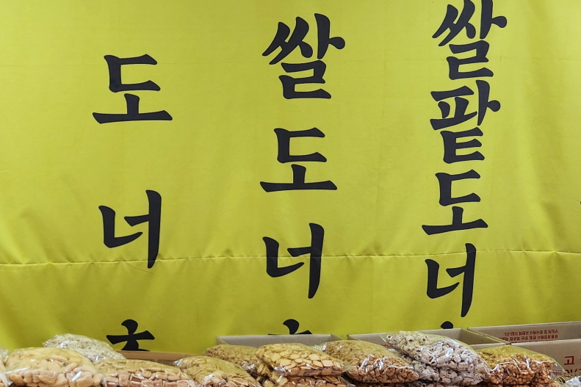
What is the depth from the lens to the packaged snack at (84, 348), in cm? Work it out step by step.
Edge pixels: (48, 339), (126, 360)
Physical size parallel to the image plane ≈ 20.9 cm
Size in the image = √((126 - 48)² + (360 - 339)²) = 81 px
Focal length ≈ 980 px
Distance from the camera = focal length · physical size / size in the image = 980 · 20.9 / 81 = 252.9 cm
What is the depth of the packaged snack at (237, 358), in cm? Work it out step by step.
Edge pixels: (208, 347), (266, 373)
Physical size parallel to the image plane ≈ 17.0 cm
Size in the image = √((266 - 208)² + (373 - 347)²) = 64 px
Distance from the camera = focal length · physical size / size in the image = 980 · 17.0 / 64 = 260.3 cm
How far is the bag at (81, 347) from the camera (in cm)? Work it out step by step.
Edge pixels: (49, 339), (127, 360)
Physical size parallel to the image plane ≈ 20.9 cm
Size in the image = √((127 - 49)² + (360 - 339)²) = 81 px
Distance from the camera = focal length · physical size / size in the image = 980 · 20.9 / 81 = 252.9 cm
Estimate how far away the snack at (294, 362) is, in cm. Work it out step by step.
Edge pixels: (261, 360), (337, 360)
Physical size parallel to the image plane ≈ 18.6 cm
Size in the image = 337 - 261 = 76 px
Distance from the camera = focal length · physical size / size in the image = 980 · 18.6 / 76 = 239.8 cm
